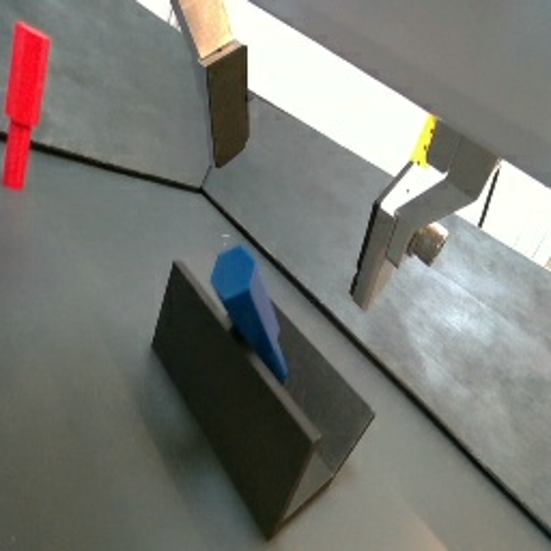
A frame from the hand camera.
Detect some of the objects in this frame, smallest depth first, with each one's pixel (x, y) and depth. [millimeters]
1. blue plastic peg: [235, 276]; 153 mm
2. red plastic peg: [31, 46]; 258 mm

